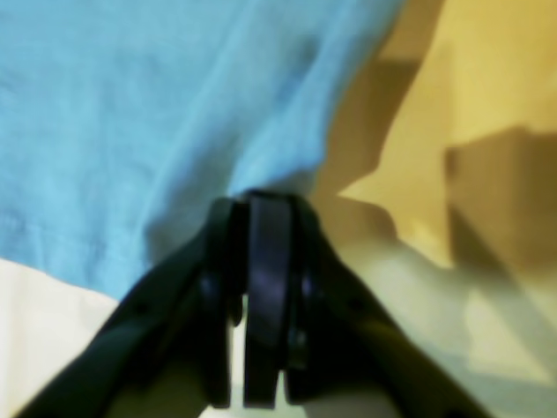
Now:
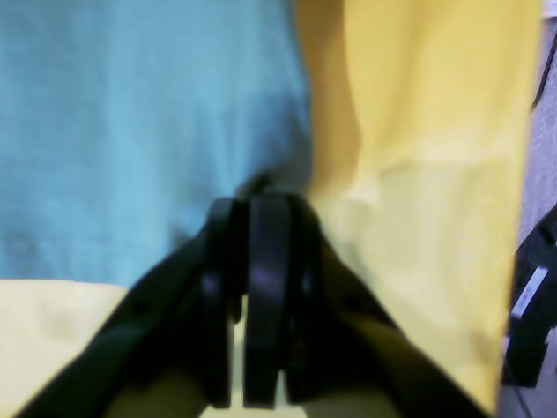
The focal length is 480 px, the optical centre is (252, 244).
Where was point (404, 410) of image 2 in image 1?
on the gripper
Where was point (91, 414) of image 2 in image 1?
on the gripper
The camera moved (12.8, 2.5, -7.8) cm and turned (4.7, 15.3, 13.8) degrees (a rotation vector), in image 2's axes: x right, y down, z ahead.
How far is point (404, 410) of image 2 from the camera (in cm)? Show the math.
Match in image 1: it moves with the camera, so can't triangulate
Estimated depth ≈ 6.2 cm
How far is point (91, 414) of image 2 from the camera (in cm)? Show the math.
Match in image 1: it moves with the camera, so can't triangulate
Estimated depth ≈ 6.1 cm
